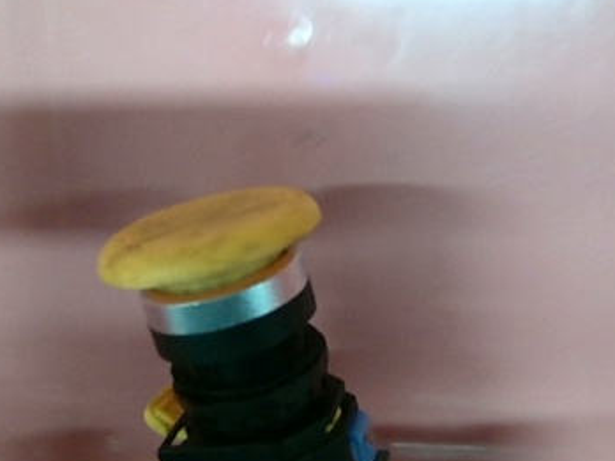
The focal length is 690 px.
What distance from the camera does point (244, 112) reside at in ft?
0.491

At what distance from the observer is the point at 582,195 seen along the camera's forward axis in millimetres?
148

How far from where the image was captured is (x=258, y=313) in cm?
11.0

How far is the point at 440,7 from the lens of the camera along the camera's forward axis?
5.56 inches

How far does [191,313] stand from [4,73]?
3.13 inches

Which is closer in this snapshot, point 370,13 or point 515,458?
point 370,13

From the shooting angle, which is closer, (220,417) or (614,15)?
(220,417)

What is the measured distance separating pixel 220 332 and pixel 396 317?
0.060m

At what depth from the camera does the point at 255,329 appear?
11.0 cm

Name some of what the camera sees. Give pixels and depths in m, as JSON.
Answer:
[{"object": "button", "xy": [242, 392], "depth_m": 0.113}]

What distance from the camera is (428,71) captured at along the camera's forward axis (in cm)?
14.5

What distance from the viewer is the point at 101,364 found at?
0.548 ft

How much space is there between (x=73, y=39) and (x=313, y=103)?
53 mm

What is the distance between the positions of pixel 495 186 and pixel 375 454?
63mm

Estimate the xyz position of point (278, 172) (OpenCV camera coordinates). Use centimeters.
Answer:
(-0.6, -1.3, 15.2)

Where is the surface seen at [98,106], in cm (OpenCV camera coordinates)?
(-4.5, -2.7, 15.2)

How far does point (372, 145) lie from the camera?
149mm

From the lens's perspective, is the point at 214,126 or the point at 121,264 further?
the point at 214,126
